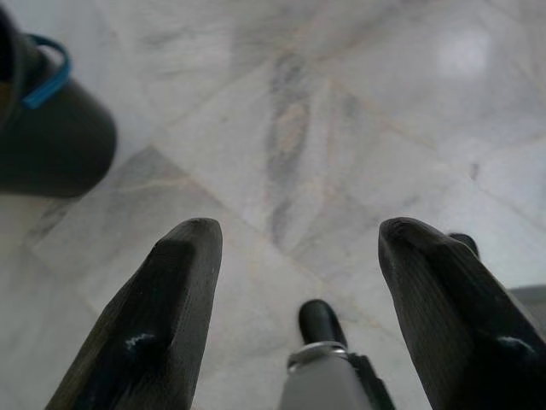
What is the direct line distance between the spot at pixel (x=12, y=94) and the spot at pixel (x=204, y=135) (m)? About 0.332 meters
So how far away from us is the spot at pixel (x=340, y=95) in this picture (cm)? About 68.4 centimeters
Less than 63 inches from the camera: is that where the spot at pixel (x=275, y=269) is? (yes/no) Yes
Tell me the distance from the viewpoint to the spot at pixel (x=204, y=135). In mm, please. About 713 millimeters
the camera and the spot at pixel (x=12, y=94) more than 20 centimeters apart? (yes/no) Yes
